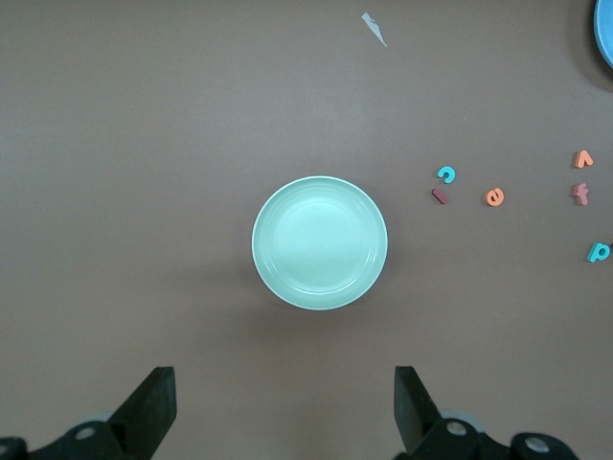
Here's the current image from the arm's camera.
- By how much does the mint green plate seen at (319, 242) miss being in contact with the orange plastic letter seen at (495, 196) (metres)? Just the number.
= 0.160
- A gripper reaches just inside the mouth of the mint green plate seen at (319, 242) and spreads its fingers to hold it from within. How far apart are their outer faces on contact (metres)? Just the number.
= 0.184
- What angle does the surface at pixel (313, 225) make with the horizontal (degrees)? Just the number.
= 1
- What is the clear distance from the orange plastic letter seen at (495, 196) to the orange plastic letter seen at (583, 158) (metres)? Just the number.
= 0.115
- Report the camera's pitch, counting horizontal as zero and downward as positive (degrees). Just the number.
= 83
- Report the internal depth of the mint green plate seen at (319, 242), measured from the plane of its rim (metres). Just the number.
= 0.019
